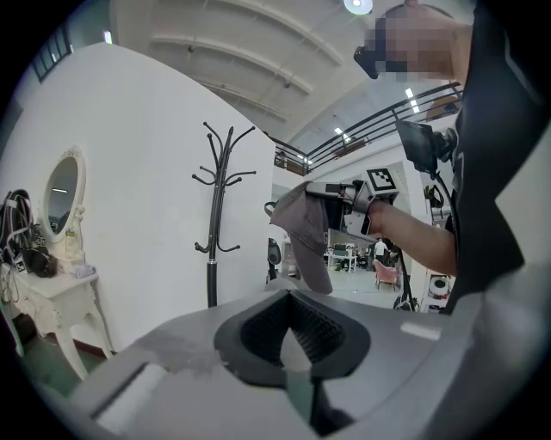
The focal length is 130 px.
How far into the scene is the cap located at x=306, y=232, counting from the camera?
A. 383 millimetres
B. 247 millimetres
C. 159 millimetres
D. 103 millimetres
B. 247 millimetres
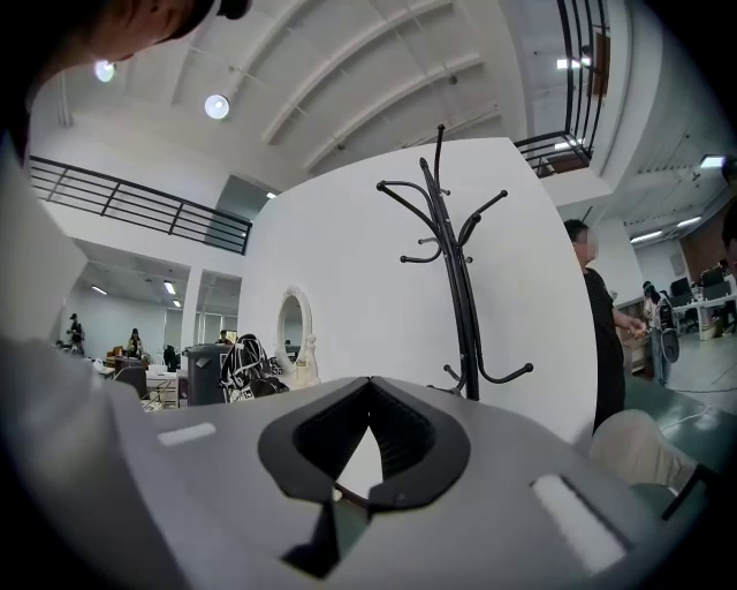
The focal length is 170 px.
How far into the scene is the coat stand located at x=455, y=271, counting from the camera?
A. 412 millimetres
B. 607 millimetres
A. 412 millimetres
